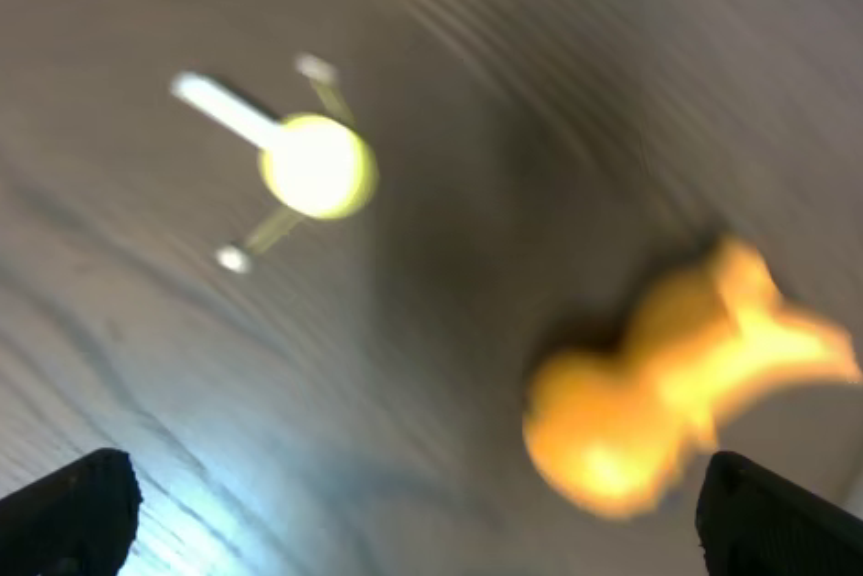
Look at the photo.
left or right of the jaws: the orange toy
right
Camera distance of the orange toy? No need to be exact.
25 cm
